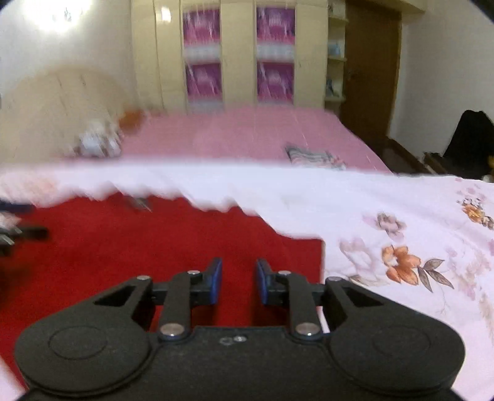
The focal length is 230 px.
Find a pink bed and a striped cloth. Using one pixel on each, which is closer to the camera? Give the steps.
Pink bed: pixel (247, 136), depth: about 120.6 cm
Striped cloth: pixel (315, 157), depth: about 97.0 cm
Comparison: 97.0 < 120.6
Closer to the camera: striped cloth
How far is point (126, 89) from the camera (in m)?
1.980
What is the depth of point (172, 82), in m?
2.230
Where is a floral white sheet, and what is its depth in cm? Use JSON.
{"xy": [417, 247], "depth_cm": 22.8}
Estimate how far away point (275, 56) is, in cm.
202.8
